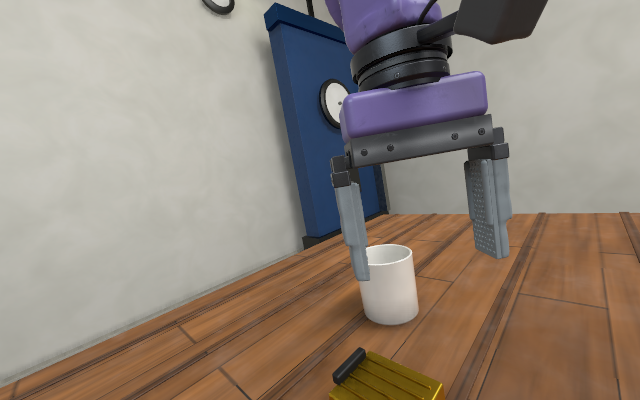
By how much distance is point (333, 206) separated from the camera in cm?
283.1

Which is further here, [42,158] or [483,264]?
[42,158]

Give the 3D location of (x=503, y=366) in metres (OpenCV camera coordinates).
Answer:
(0.189, 0.172, 0.266)

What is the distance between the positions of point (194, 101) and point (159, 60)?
385 millimetres

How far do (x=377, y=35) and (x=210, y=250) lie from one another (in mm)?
2498

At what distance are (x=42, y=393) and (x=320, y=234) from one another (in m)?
2.355

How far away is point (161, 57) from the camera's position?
2161 mm

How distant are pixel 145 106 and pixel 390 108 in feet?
8.136

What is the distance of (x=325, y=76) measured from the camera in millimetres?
2839

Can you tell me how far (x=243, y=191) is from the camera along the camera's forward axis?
103.11 inches

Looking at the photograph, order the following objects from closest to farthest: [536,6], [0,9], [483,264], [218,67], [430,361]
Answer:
[536,6], [430,361], [483,264], [0,9], [218,67]

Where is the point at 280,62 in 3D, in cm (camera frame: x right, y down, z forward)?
(-38.9, -135.6, 254.5)

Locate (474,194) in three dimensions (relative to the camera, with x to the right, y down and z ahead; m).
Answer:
(0.123, -0.004, 0.205)

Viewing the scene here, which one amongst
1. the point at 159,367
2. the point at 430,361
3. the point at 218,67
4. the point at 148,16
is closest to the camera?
the point at 430,361

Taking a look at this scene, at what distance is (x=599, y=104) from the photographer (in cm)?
227.1

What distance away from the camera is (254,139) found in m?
2.734

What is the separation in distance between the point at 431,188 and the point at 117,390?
11.830 ft

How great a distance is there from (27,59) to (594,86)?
4315mm

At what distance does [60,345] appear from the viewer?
1.677 metres

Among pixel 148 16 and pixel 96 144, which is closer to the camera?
pixel 96 144

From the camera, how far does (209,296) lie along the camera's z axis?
0.579 meters

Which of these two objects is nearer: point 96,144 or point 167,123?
point 96,144

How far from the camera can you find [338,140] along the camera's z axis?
293.9 centimetres
